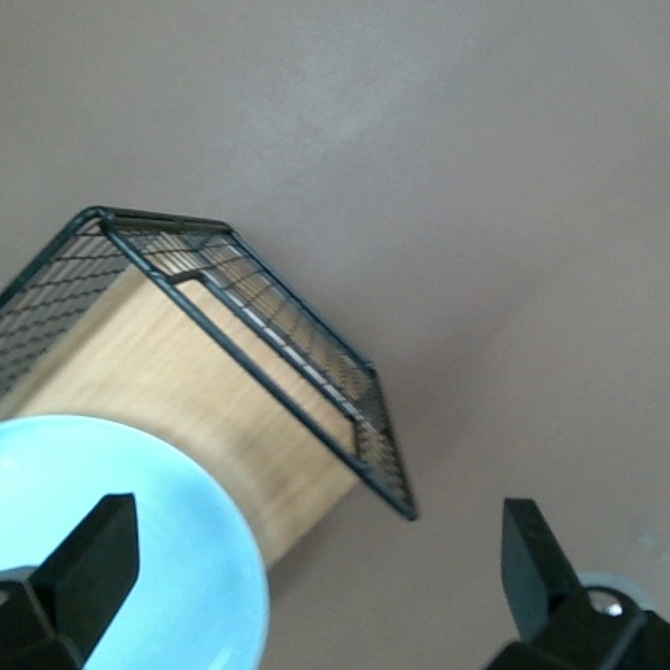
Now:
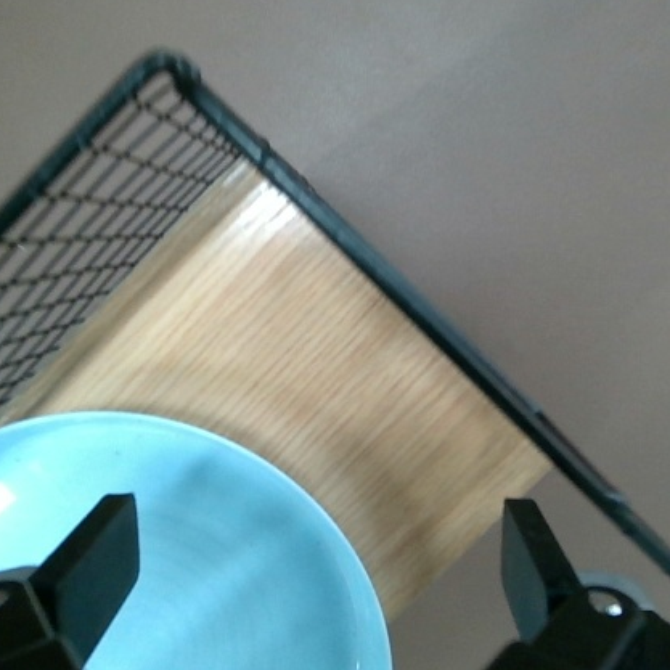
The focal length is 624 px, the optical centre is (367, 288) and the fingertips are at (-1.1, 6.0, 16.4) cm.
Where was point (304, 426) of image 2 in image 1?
[208, 425]
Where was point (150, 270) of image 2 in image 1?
[96, 314]
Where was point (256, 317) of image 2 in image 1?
[172, 347]
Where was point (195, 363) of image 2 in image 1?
[128, 381]
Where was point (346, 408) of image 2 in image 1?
[237, 412]
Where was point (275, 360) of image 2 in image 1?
[186, 378]
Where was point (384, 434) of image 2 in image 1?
[265, 430]
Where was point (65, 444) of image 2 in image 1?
[36, 439]
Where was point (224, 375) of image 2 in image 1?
[149, 389]
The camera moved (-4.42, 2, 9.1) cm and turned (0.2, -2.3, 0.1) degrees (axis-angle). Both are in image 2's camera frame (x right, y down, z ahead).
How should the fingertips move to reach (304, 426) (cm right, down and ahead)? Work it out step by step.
Same point in image 1: (208, 425)
Lens distortion: small
With the camera's turn undone = (208, 425) rotated by (-0.2, 2.3, -0.1) degrees = (235, 426)
Shift in x = 235 - 304 = -69 px
Pixels from centre = 235 - 367 = -132 px
Depth = (focal length × move right - pixels from centre × move ahead) / shift = (624 × (-4.42) - (-132) × 9.1) / (-69) = (-2758.08 - (-1201.2)) / (-69) = -1556.88 / (-69) = 22.6 cm
Right of the camera = (x - centre x) × depth / focal length = (304 - 367) × 22.6 / 624 = -2.3 cm
Down from the camera = (y - centre y) × depth / focal length = (426 - 288) × 22.6 / 624 = 5.0 cm
Offset = (right, down, depth) - fingertips = (-2.3, 5.0, 22.6) - (-1.1, 6.0, 16.4) = (-1.2, -1.0, 6.2) cm
Would the fingertips close on that exact spot? no
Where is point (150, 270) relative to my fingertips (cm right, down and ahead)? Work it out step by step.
Same point in image 1: (96, 314)
Lens distortion: small
With the camera's turn undone = (96, 314) rotated by (-0.2, 2.3, -0.1) degrees = (125, 316)
Shift in y = 316 - 270 = 46 px
Pixels from centre = 316 - 288 = 28 px
Depth = (focal length × move down - pixels from centre × move ahead) / shift = (624 × 2 - 28 × 9.1) / 46 = (1248 - 254.8) / 46 = 993.2 / 46 = 21.6 cm
Right of the camera = (x - centre x) × depth / focal length = (150 - 367) × 21.6 / 624 = -7.5 cm
Down from the camera = (y - centre y) × depth / focal length = (270 - 288) × 21.6 / 624 = -0.6 cm
Offset = (right, down, depth) - fingertips = (-7.5, -0.6, 21.6) - (-1.1, 6.0, 16.4) = (-6.4, -6.6, 5.2) cm
Would the fingertips close on that exact spot? no
